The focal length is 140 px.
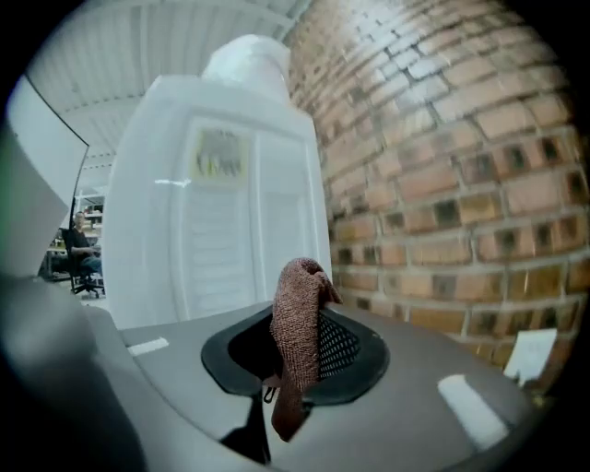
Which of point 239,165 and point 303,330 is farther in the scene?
point 239,165

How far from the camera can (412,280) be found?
215 millimetres

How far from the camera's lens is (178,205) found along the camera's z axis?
0.11m

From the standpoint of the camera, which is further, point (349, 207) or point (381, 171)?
point (349, 207)

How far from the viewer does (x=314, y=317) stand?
75 millimetres

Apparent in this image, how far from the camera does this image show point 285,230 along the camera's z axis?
170 mm

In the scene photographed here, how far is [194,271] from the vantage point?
110 mm

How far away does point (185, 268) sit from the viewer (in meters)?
0.11

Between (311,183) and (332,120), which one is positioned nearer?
(311,183)

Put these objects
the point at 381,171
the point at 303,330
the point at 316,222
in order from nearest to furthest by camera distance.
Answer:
1. the point at 303,330
2. the point at 316,222
3. the point at 381,171

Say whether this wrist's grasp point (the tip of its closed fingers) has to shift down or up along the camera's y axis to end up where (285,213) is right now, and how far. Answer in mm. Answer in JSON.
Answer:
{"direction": "up", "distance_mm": 77}

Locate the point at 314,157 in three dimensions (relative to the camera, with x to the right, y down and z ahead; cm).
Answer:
(2.9, -12.4, 21.2)

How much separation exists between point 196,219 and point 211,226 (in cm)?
1.6

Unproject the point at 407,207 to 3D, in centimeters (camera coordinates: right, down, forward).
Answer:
(21.2, -4.7, 22.5)

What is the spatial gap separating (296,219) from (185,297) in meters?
0.15

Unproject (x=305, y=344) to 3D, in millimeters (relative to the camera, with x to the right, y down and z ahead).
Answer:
(5, 69, 72)

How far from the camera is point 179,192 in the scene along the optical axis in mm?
108

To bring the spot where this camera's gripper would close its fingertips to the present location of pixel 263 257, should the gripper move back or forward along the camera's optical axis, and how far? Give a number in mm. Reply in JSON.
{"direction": "forward", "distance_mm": 44}

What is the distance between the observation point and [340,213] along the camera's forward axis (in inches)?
14.54

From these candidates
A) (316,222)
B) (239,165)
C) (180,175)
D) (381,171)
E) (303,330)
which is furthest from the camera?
(381,171)

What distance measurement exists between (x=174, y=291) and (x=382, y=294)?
35.7 centimetres

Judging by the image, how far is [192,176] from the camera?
116mm

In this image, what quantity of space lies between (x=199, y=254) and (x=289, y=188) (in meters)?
0.13

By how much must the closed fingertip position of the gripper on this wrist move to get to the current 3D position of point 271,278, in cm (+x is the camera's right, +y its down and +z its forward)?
(-2.2, 0.0, 4.5)

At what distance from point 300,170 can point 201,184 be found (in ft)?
0.43

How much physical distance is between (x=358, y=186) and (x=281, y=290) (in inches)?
12.52

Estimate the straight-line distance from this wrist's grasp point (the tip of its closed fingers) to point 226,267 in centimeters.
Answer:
6.9
